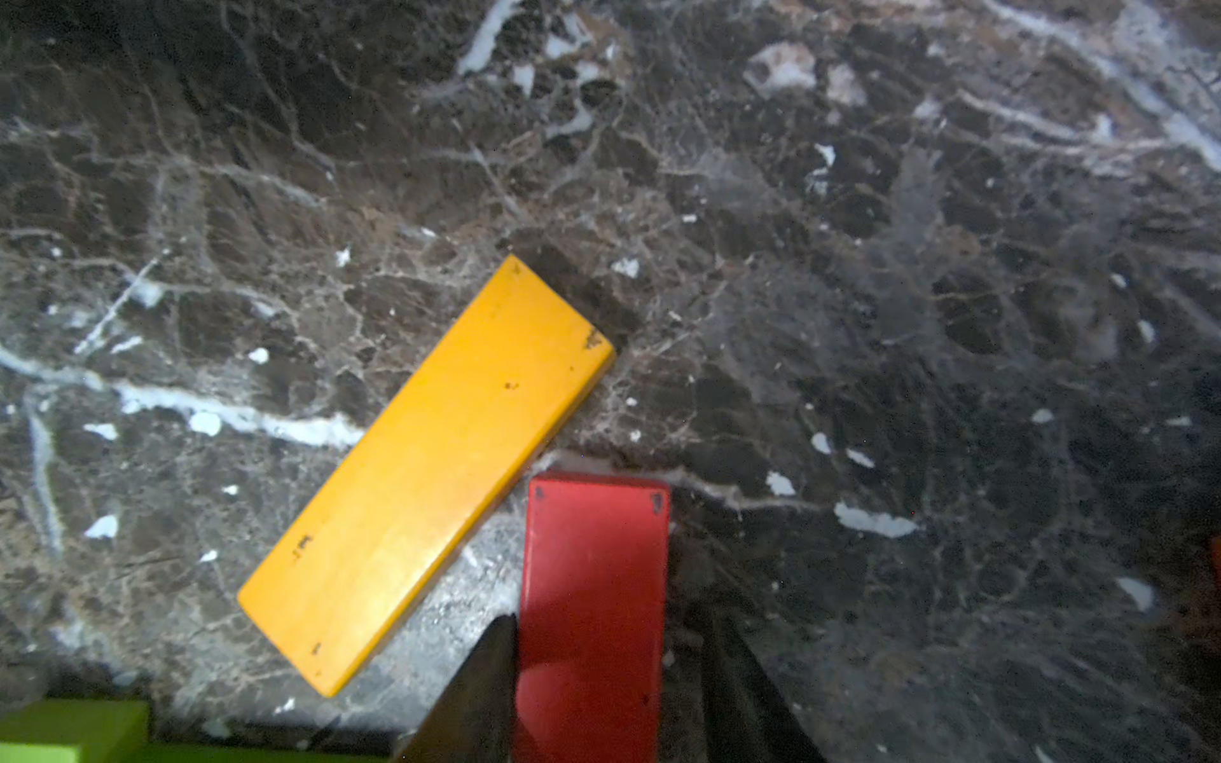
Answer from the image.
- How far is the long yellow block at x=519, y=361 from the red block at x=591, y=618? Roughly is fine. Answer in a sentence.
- The direct distance between the long yellow block at x=519, y=361 and the red block at x=591, y=618 works out to 50 millimeters.
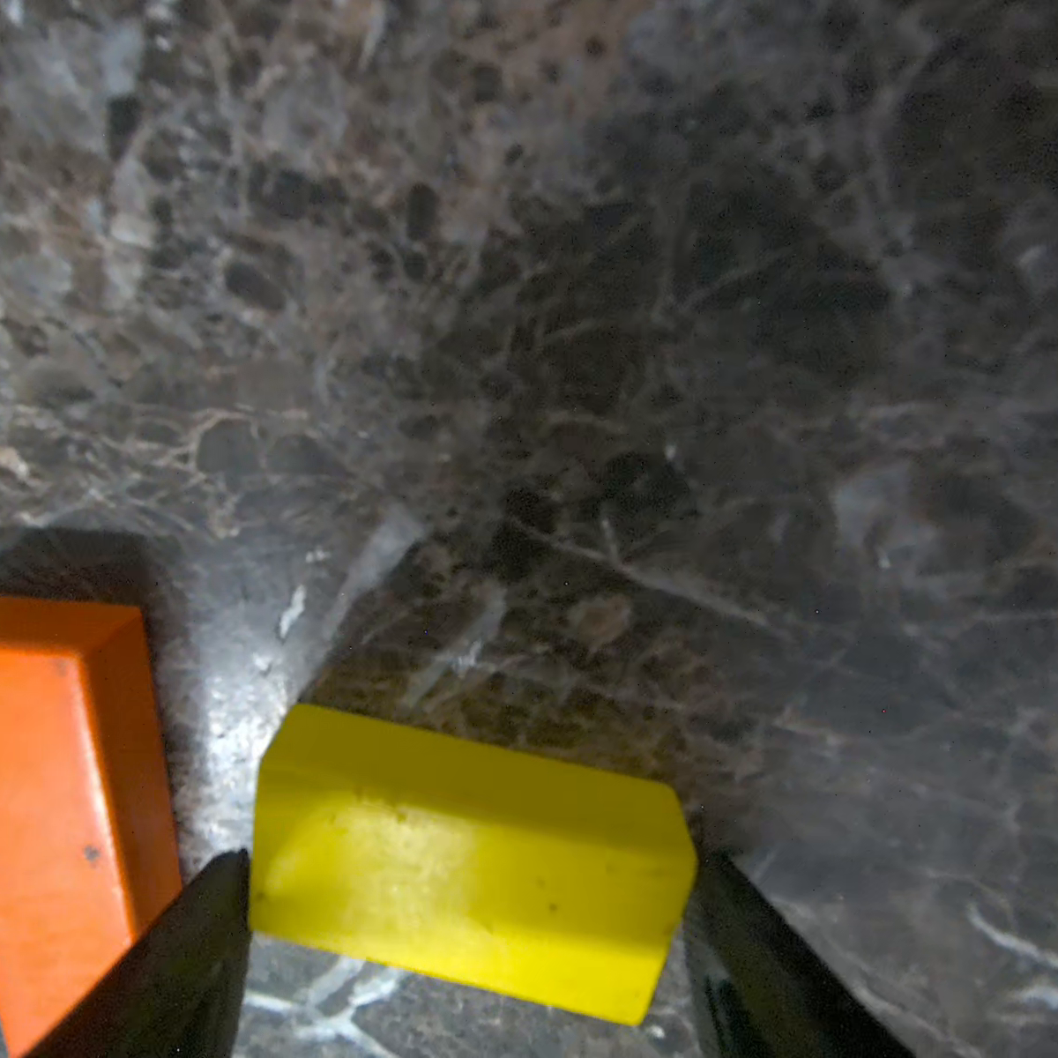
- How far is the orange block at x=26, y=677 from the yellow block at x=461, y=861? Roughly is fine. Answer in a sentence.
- The direct distance between the orange block at x=26, y=677 and the yellow block at x=461, y=861 works out to 64 millimeters.
